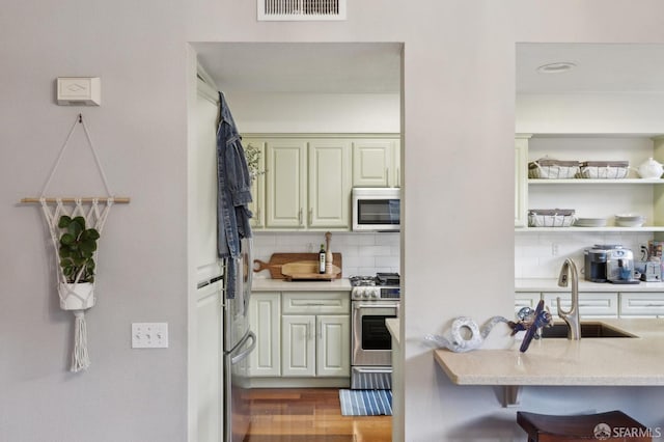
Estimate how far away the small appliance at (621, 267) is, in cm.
395.8
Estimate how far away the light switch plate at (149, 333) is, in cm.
192.6
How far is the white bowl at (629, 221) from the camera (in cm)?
409.8
